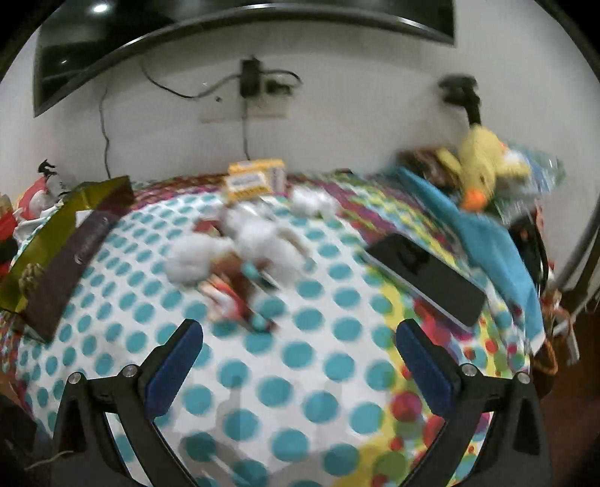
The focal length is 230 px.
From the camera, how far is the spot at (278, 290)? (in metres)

about 0.216 m

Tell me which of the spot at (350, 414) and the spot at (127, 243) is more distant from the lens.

the spot at (127, 243)

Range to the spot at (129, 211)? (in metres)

about 0.336 m

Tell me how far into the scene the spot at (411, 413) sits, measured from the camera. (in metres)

about 0.123 m

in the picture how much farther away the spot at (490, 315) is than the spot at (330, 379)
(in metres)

about 0.035 m

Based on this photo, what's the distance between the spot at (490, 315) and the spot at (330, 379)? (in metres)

about 0.194 m

